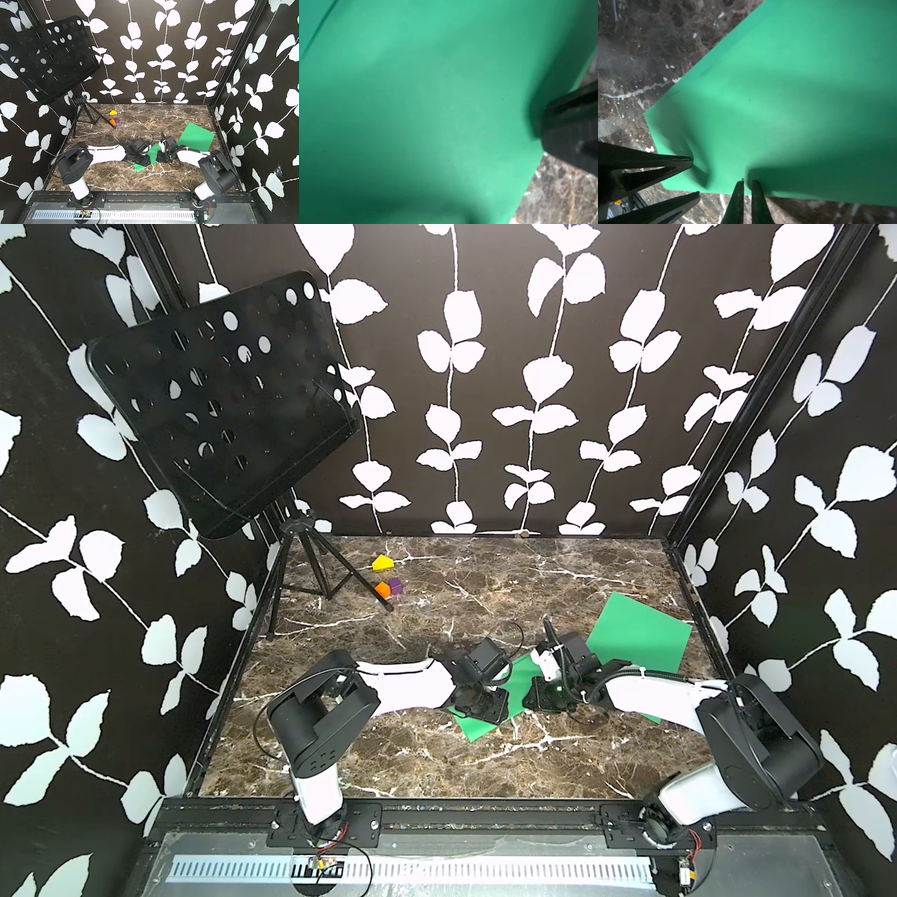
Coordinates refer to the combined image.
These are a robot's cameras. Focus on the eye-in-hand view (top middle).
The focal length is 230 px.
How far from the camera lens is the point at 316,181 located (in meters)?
0.08

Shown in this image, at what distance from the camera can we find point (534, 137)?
0.346 feet

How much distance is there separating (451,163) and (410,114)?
2.5 centimetres

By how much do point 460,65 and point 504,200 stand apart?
6.1 centimetres

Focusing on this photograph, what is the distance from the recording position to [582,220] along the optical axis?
5.15 inches

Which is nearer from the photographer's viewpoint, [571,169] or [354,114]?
[354,114]

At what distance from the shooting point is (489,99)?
0.09 m

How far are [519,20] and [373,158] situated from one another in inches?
2.86

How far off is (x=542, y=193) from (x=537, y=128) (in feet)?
0.11

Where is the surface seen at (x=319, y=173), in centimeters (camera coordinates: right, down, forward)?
(-4.2, 1.9, 7.7)

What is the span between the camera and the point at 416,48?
81 mm

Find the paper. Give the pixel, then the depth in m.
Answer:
[401,84], 0.081 m

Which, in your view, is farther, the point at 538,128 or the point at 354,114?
the point at 538,128

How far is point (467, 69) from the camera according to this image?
8.7 cm

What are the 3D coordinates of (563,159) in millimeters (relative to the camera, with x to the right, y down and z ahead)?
(42, 16, 83)

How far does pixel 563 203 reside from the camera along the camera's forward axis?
12.3 cm

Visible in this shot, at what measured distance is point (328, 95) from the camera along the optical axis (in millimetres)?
75

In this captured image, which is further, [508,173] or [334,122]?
[508,173]
